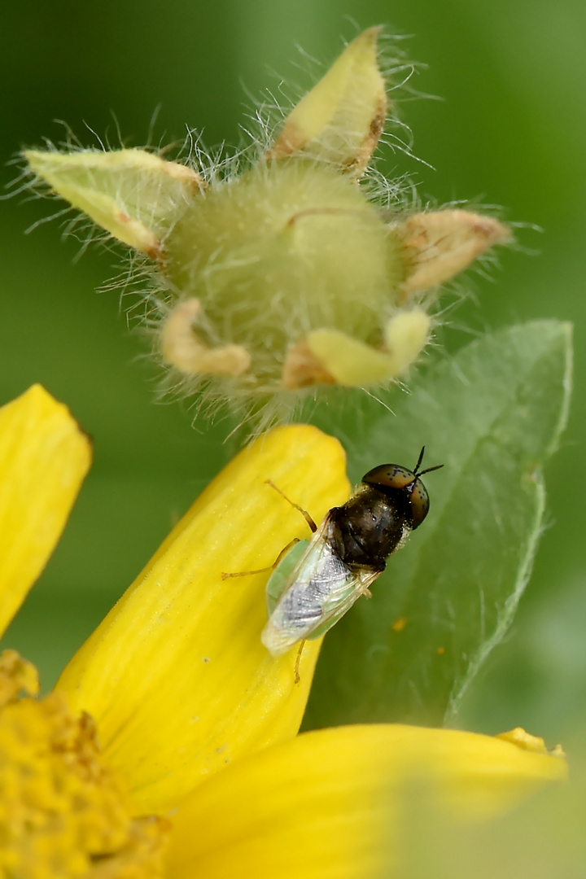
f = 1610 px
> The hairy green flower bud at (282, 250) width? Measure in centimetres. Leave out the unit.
1.2
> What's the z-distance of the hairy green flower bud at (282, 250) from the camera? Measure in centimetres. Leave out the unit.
4.1
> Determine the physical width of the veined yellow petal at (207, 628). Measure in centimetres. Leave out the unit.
0.6
